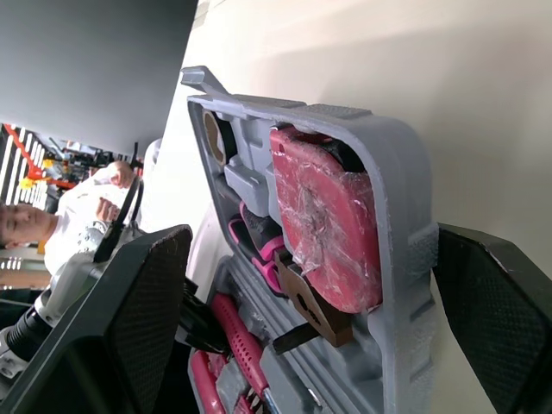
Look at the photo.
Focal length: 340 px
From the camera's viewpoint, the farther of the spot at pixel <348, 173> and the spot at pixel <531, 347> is the spot at pixel <348, 173>.
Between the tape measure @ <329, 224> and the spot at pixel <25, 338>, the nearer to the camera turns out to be the tape measure @ <329, 224>.
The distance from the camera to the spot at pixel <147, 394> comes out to 67 millimeters.
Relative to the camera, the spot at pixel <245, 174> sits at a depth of 182 millimeters.
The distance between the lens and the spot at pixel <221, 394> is 246 millimeters.
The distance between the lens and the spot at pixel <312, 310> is 144 millimeters.
